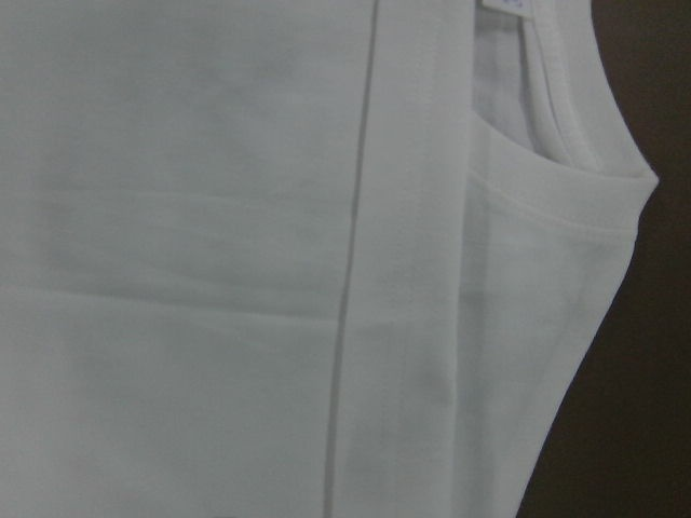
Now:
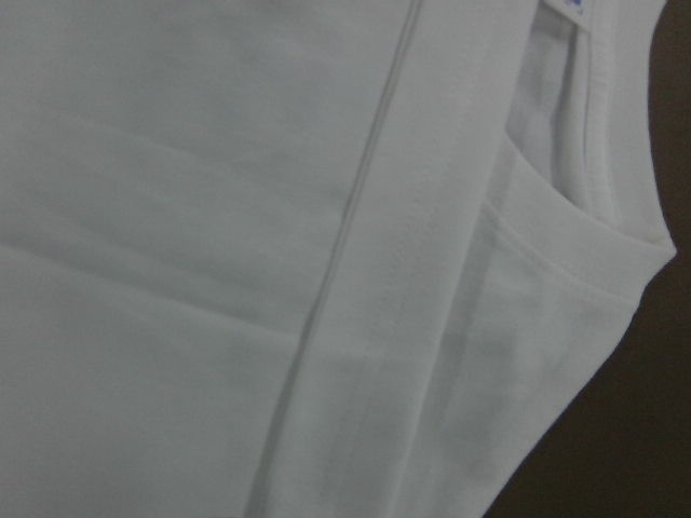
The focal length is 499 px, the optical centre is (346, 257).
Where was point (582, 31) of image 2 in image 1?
[526, 20]
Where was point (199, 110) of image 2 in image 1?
[233, 163]
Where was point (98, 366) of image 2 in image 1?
[200, 375]
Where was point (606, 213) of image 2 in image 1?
[587, 162]
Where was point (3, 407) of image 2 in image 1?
[137, 420]
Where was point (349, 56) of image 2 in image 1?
[337, 92]
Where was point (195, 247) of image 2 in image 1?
[253, 268]
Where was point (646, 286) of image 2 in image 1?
[639, 215]
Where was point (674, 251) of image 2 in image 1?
[657, 180]
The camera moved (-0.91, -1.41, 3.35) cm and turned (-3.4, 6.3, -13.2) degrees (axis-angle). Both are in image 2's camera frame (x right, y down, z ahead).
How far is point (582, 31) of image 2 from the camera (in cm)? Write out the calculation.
Match in image 1: (526, 20)
Lens distortion: small
Corrected for the turn = (526, 20) rotated by (3.4, -6.3, 13.2) degrees = (522, 34)
Parallax in x = 522 - 582 = -60 px
Pixels from centre = 522 - 346 = 176 px
Depth = (focal length · move right - pixels from centre · move ahead) / parallax = (499 · (-0.91) - 176 · 3.35) / (-60) = (-454.09 - 589.6) / (-60) = -1043.69 / (-60) = 17.4 cm
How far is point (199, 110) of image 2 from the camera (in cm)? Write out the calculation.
Match in image 1: (233, 163)
Lens distortion: small
Corrected for the turn = (233, 163) rotated by (3.4, -6.3, 13.2) degrees = (201, 98)
Parallax in y = 98 - 110 = -12 px
Pixels from centre = 98 - 257 = -159 px
Depth = (focal length · move down - pixels from centre · move ahead) / parallax = (499 · (-1.41) - (-159) · 3.35) / (-12) = (-703.59 - (-532.65)) / (-12) = -170.94 / (-12) = 14.2 cm
